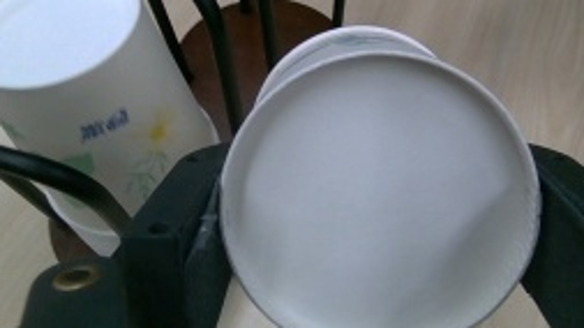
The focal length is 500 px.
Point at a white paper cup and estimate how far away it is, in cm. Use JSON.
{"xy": [382, 195], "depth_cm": 8.3}
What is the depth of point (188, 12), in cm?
33.6
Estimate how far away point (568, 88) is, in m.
0.307
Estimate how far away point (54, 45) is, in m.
0.143
